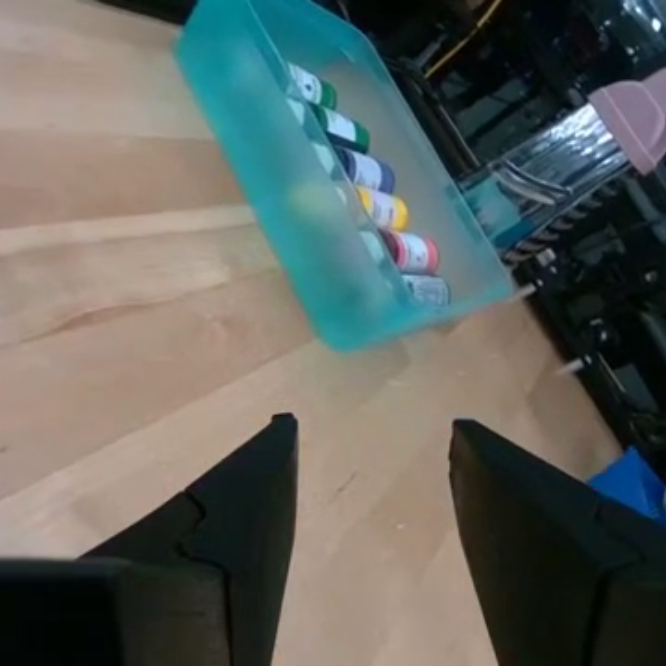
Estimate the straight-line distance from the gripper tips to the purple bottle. 371mm
